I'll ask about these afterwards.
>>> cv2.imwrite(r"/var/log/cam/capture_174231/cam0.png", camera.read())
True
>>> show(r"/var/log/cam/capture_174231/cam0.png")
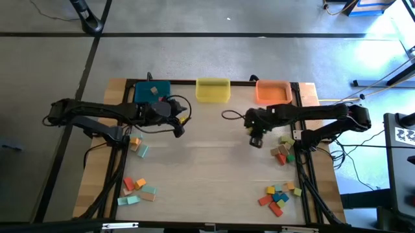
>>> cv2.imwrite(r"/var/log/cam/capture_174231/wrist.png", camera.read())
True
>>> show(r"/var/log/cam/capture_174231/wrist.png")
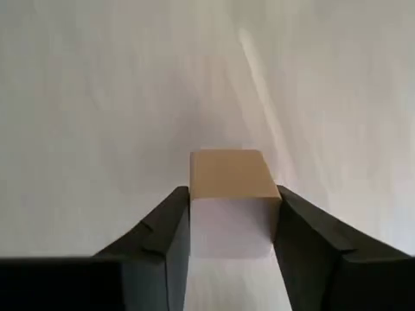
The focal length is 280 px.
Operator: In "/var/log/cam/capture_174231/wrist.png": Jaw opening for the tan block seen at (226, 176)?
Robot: 0.029 m
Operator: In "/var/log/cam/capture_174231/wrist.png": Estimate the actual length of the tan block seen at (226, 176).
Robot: 0.041 m
